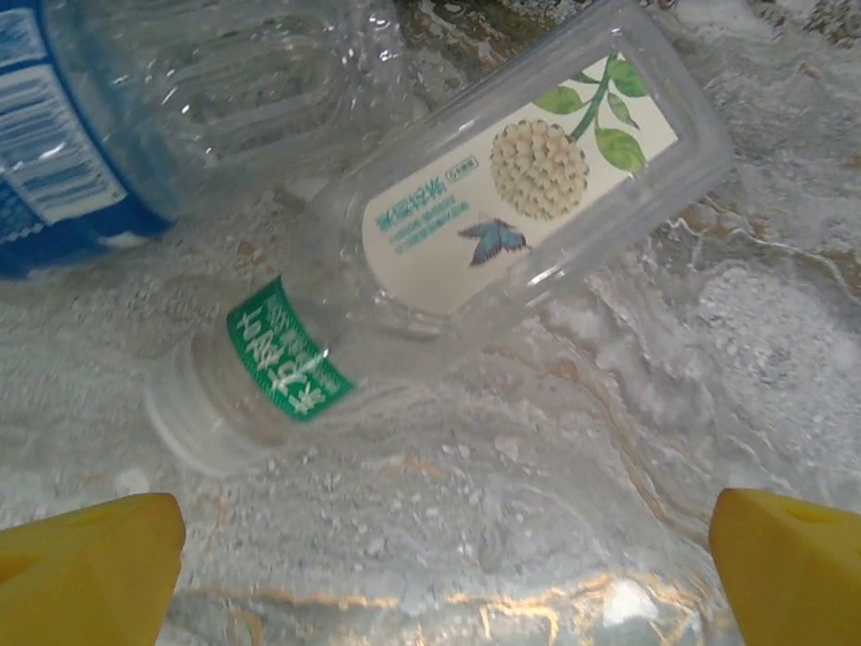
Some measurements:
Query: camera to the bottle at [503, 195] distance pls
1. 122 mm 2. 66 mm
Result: 1.
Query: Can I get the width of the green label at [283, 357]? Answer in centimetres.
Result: 1.8 cm
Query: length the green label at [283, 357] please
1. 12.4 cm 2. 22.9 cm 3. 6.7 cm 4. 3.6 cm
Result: 4.
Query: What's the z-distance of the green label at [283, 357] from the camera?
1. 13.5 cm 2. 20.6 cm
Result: 1.
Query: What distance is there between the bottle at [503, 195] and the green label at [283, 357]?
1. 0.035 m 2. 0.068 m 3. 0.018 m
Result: 2.
